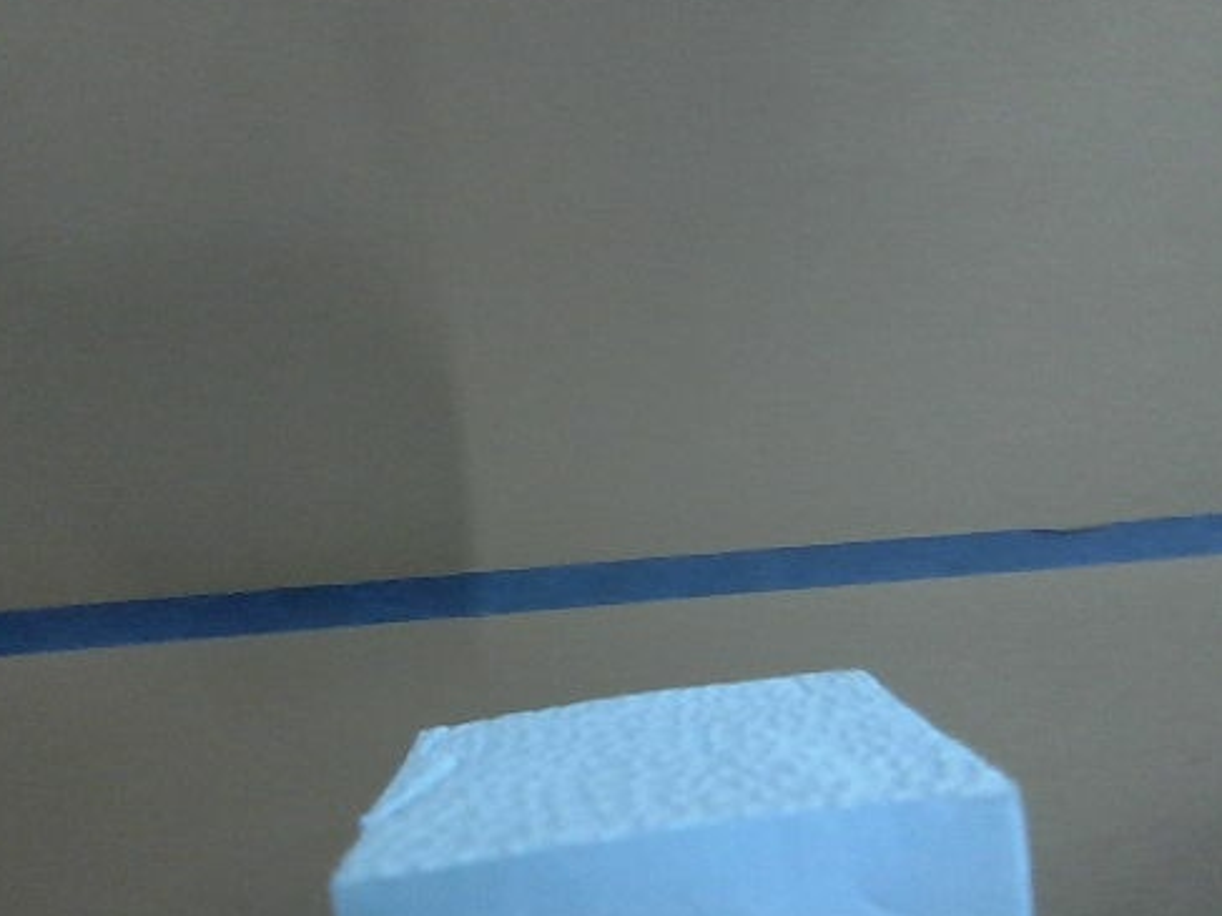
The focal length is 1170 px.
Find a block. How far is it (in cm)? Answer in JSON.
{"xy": [595, 836], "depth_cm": 11.6}
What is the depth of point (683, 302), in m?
0.255
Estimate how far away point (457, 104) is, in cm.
24.9
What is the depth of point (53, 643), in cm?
24.6
